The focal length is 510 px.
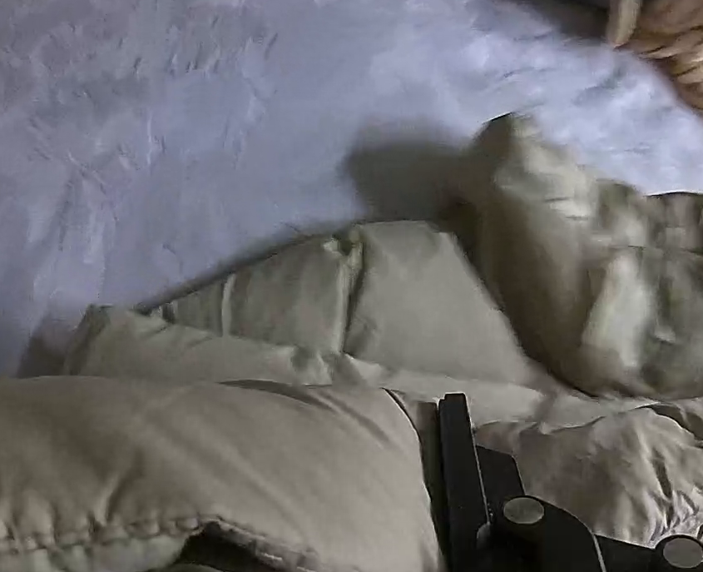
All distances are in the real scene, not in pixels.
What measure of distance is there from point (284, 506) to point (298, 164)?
0.220 m

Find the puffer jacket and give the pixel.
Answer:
[263, 460]

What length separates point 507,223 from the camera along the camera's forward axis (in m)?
0.236

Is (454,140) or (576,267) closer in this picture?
(576,267)

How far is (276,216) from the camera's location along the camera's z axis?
0.847 ft

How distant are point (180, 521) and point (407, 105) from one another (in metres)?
0.290

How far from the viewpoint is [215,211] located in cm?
24.9

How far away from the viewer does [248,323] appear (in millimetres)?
209

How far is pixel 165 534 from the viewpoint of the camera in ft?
0.229

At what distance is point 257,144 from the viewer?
10.61 inches

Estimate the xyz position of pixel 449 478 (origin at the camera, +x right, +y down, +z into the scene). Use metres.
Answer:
(0.019, 0.039, 0.097)

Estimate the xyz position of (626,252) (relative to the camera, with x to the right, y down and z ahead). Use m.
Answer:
(0.146, -0.018, 0.246)

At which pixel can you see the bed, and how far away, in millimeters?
(38,85), 239 millimeters

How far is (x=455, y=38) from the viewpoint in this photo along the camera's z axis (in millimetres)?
353

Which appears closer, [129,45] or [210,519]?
[210,519]

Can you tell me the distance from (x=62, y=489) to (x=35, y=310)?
17.0 cm

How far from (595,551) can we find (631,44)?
1.697ft

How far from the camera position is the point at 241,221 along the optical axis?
25.2 centimetres
